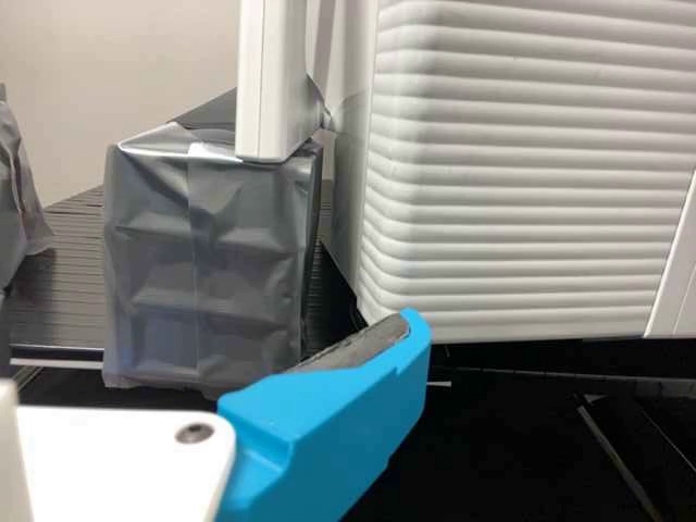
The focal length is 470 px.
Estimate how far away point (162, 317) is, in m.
0.221
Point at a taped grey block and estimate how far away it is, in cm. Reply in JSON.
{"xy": [208, 273], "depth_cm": 21.2}
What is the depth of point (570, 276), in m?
0.201
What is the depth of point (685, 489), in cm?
40.7
